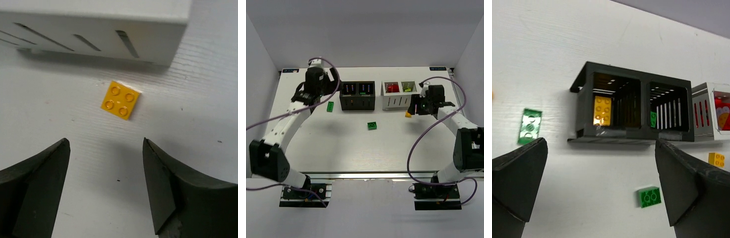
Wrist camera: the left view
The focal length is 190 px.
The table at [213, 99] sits 0.201 m from the camera.
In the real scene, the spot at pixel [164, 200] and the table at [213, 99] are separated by 0.145 m, point to point.
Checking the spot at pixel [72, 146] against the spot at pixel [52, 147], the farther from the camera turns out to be the spot at pixel [72, 146].
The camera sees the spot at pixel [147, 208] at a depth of 0.231 m.
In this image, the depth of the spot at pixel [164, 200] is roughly 0.092 m.
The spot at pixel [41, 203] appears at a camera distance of 0.093 m.
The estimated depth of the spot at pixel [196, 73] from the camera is 0.201 m.
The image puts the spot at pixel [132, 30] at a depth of 0.099 m.
